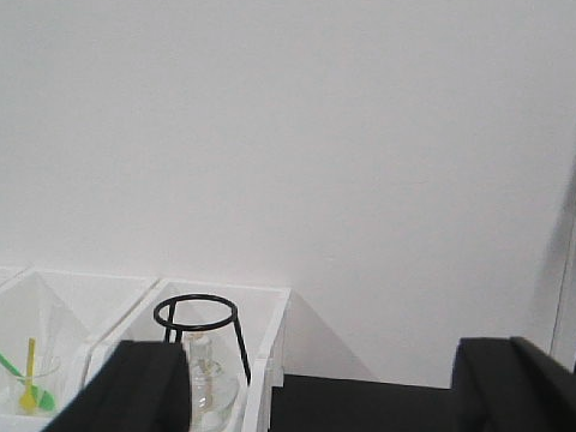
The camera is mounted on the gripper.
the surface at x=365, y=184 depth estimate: 66 cm
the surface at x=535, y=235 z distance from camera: 66 cm
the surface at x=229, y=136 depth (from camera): 67 cm
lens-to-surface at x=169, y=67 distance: 66 cm
